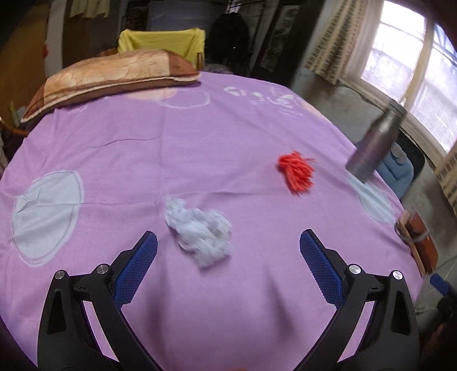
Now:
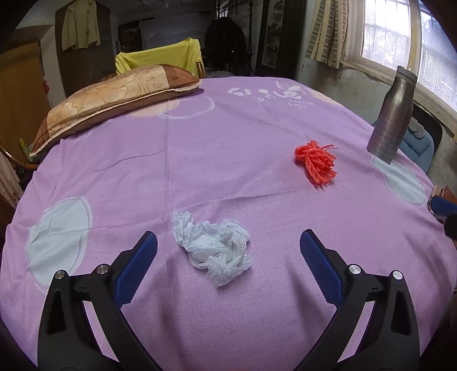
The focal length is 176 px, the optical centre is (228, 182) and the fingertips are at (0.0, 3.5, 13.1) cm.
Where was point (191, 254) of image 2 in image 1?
[181, 237]
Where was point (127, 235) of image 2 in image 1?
[120, 213]
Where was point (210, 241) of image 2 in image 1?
[199, 226]
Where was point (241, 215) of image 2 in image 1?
[224, 208]
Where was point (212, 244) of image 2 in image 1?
[201, 230]
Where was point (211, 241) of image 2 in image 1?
[200, 227]
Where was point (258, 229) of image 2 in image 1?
[239, 222]
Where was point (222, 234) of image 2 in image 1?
[210, 222]
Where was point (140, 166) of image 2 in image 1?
[135, 149]
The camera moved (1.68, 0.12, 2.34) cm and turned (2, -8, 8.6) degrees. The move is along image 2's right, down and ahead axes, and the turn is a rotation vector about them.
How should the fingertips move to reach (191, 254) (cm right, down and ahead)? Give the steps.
Match in image 1: (181, 237)
Lens distortion: small
Without the rotation = (181, 237) rotated by (-2, 8, -8.6) degrees = (215, 247)
Parallax in x = 215 - 191 = 24 px
Pixels from centre = 215 - 228 = -13 px
Depth = (focal length * move right - pixels from centre * move ahead) / parallax = (176 * 1.68 - (-13) * 2.34) / 24 = (295.68 - (-30.42)) / 24 = 326.1 / 24 = 13.6 cm
Right of the camera ≈ -3.1 cm
Down from the camera ≈ 6.1 cm
From the fingertips = (right, down, depth) - fingertips = (-3.1, 6.1, 13.6) - (0.0, 3.5, 13.1) = (-3.1, 2.6, 0.5) cm
Between the fingers? no
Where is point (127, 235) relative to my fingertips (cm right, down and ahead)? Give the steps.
Match in image 1: (120, 213)
Lens distortion: significant, but it mostly cancels in the depth
Without the rotation = (120, 213) rotated by (-2, 8, -8.6) degrees = (156, 230)
Parallax in x = 156 - 127 = 29 px
Pixels from centre = 156 - 228 = -72 px
Depth = (focal length * move right - pixels from centre * move ahead) / parallax = (176 * 1.68 - (-72) * 2.34) / 29 = (295.68 - (-168.48)) / 29 = 464.16 / 29 = 16.0 cm
Right of the camera ≈ -10.9 cm
Down from the camera ≈ 5.8 cm
From the fingertips = (right, down, depth) - fingertips = (-10.9, 5.8, 16.0) - (0.0, 3.5, 13.1) = (-10.9, 2.3, 2.9) cm
Between the fingers? no
